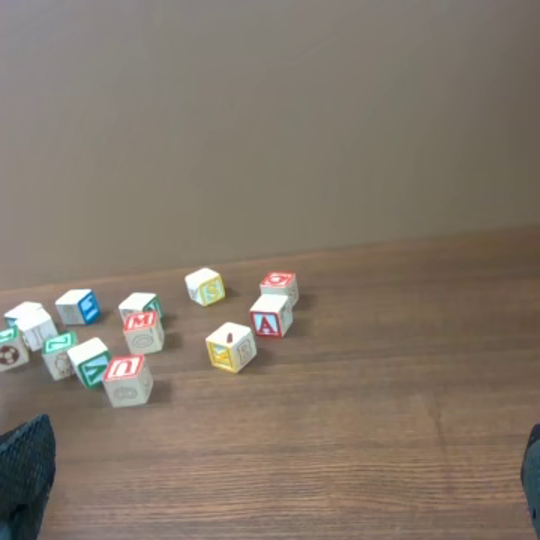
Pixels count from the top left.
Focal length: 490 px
If I drag the pale cube at (231, 350) straight toward the green-faced cube at (89, 354), which way does it move in the image, right or left?
=> Left.
To find the pale cube at (231, 350) in the image after spotting the green-faced cube at (89, 354), should I look right or left?
=> Right.
